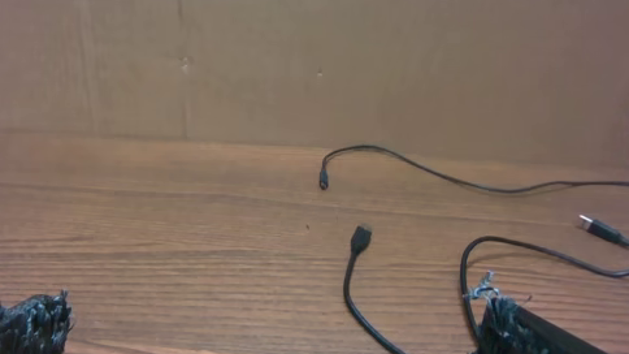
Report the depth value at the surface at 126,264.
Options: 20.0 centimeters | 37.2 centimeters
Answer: 37.2 centimeters
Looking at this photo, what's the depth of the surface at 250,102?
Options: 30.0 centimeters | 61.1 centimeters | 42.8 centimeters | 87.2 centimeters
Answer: 61.1 centimeters
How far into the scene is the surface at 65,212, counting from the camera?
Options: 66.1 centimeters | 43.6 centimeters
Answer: 43.6 centimeters
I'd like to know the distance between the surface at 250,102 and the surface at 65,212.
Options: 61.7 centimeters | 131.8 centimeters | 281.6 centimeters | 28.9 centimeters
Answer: 28.9 centimeters
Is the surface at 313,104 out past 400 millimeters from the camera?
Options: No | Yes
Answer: Yes
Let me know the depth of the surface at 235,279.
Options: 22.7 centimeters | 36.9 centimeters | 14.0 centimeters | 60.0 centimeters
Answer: 36.9 centimeters
